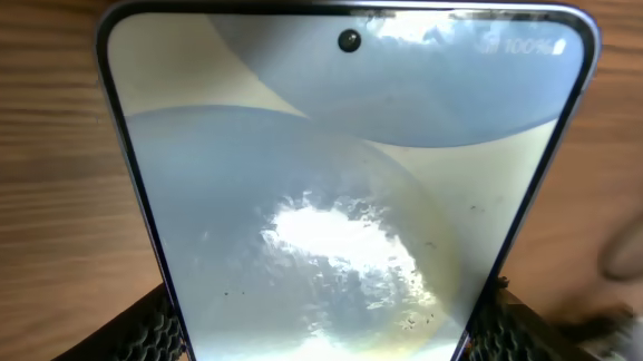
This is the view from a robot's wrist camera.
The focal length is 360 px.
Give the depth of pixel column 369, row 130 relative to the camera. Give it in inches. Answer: 2.4 inches
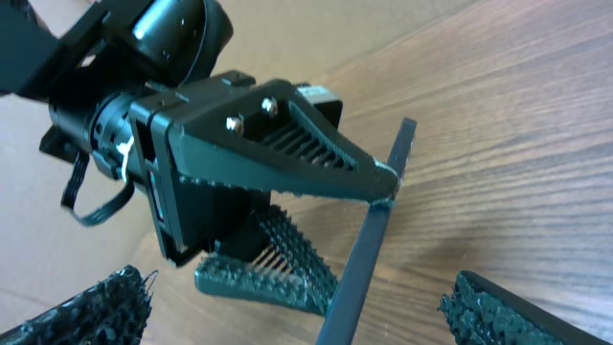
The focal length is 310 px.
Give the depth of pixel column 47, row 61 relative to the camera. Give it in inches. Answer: 5.9 inches
